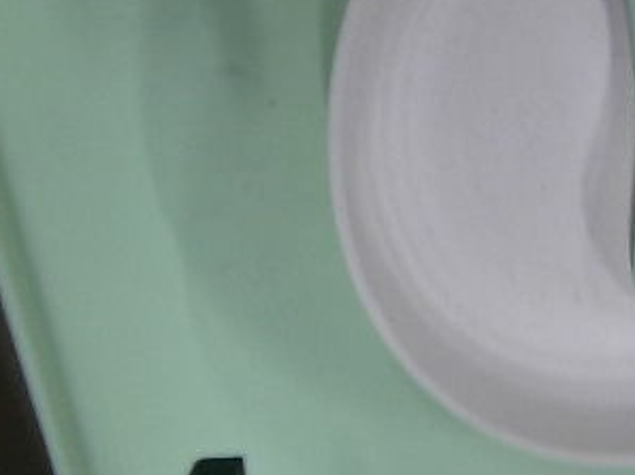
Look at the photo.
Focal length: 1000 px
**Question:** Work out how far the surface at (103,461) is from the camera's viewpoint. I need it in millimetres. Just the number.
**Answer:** 245

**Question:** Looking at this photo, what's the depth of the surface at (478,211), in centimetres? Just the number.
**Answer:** 25.0

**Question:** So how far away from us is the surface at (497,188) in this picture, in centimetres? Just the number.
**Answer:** 24.9

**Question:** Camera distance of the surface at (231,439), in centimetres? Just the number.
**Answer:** 25.3

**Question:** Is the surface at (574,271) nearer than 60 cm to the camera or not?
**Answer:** Yes.

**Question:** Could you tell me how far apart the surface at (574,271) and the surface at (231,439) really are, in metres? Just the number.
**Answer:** 0.099

